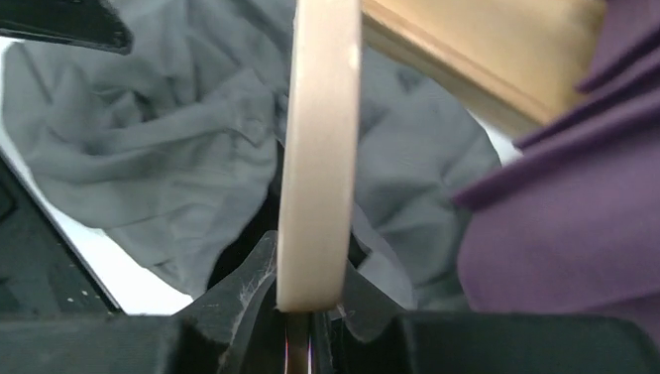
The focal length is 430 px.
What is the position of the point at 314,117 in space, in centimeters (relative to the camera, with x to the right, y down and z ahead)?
(-0.3, -1.2, 7.3)

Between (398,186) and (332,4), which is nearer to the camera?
(332,4)

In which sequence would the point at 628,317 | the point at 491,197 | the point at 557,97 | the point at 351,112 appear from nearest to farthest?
the point at 351,112 → the point at 628,317 → the point at 491,197 → the point at 557,97

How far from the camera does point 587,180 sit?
0.205 m

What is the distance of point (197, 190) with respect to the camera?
15.09 inches

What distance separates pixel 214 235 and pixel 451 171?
0.194 metres

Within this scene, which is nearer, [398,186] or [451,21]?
[398,186]

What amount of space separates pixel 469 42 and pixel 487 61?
0.027m

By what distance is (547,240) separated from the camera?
0.718 feet

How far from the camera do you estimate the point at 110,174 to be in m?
0.357

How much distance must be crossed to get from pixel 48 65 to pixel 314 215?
461mm

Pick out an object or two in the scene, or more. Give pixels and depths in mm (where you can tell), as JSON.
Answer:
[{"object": "hanger", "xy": [318, 130]}, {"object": "skirt", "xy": [148, 140], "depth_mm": 348}]

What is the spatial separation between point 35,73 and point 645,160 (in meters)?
0.494

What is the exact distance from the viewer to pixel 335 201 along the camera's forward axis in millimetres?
74

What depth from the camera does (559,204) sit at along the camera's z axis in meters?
0.217

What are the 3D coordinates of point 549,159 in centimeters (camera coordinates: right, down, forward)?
(11.7, -1.5, 23.3)

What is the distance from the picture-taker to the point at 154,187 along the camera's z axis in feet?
1.255

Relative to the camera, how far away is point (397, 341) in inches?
1.44
